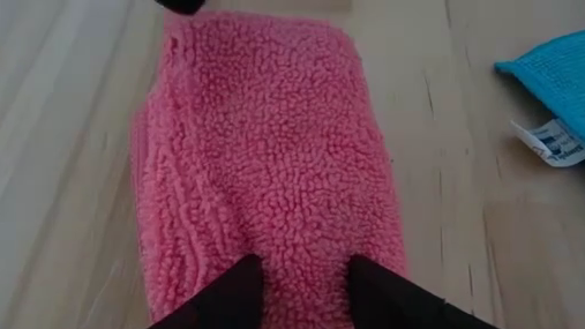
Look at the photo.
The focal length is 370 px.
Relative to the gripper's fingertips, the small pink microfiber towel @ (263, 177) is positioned 14 mm left, 27 mm up and 10 mm forward.
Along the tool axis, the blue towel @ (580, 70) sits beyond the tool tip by 66 mm.
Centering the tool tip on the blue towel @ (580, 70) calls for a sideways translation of 114 mm right.
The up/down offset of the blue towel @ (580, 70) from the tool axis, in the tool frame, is 58 mm up.
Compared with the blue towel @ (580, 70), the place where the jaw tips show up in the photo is lower.
